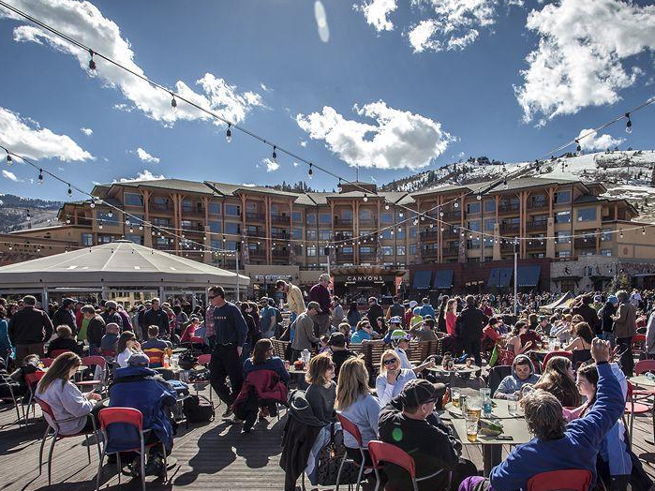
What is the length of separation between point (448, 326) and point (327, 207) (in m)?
39.7

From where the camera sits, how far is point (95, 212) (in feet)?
131

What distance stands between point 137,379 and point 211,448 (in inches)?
70.7

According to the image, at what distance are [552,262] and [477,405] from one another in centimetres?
3607

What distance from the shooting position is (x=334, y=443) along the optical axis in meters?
4.57

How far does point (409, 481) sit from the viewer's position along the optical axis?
3.19 m

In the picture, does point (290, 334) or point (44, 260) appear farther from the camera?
point (44, 260)

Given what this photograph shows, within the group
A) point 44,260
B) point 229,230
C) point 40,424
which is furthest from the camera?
point 229,230

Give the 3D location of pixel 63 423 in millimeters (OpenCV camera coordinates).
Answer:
(-2970, 2019, 4973)

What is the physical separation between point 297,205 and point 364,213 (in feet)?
26.0

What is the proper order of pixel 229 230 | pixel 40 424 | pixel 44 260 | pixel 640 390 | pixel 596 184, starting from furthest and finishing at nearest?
pixel 229 230, pixel 596 184, pixel 44 260, pixel 40 424, pixel 640 390

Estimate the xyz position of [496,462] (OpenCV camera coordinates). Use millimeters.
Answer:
(1630, 2086, 3784)

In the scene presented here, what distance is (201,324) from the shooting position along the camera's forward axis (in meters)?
12.4

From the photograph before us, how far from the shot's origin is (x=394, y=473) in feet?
10.6

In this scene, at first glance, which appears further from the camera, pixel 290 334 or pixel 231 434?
pixel 290 334

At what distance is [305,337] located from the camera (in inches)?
310

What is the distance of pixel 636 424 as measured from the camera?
6070 mm

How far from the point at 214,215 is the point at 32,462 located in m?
40.6

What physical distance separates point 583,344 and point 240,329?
17.6 ft

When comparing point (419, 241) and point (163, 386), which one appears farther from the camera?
point (419, 241)

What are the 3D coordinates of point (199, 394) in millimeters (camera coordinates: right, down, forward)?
(-2552, 3007, 8575)

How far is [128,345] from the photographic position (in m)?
6.59

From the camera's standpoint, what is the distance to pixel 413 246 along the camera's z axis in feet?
155
